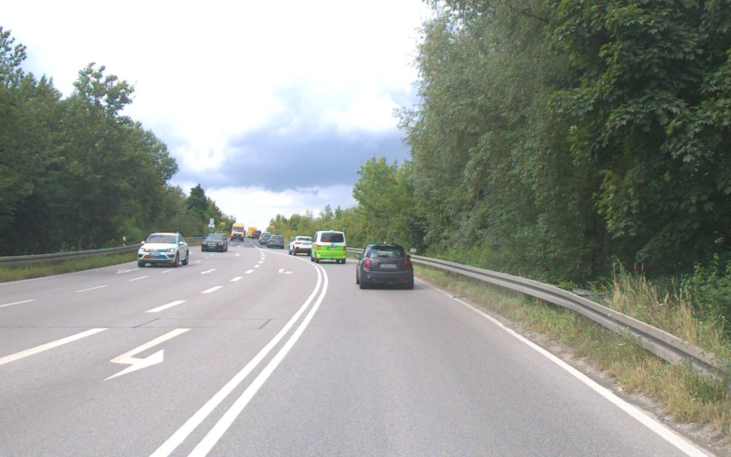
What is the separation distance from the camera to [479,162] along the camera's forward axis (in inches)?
871

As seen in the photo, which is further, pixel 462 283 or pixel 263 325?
pixel 462 283

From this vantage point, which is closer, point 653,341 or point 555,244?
point 653,341

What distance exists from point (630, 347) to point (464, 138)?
18179 millimetres

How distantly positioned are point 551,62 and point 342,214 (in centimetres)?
5890

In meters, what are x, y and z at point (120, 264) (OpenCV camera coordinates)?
(-13.38, 1.88, 42.32)

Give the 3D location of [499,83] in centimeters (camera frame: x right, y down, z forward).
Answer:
(366, -378, 2067)

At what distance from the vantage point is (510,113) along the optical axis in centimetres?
2249

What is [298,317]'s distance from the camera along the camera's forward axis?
15.5 metres

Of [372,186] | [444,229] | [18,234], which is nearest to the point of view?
[444,229]

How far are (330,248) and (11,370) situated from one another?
37329mm

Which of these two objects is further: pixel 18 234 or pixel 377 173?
pixel 377 173

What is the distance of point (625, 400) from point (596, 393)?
46cm

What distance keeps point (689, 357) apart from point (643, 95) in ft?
20.9

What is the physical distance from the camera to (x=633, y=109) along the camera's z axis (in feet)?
41.3

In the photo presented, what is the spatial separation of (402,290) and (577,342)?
13683mm

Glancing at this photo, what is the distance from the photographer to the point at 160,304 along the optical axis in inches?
738

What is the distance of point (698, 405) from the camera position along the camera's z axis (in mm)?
6290

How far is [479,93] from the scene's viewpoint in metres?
23.0

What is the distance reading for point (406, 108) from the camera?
1063 inches

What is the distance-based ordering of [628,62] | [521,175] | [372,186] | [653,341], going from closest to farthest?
[653,341] < [628,62] < [521,175] < [372,186]

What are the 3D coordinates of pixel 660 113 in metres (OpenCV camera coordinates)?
(4.88, -1.81, 12.39)

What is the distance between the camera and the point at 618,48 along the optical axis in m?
12.4
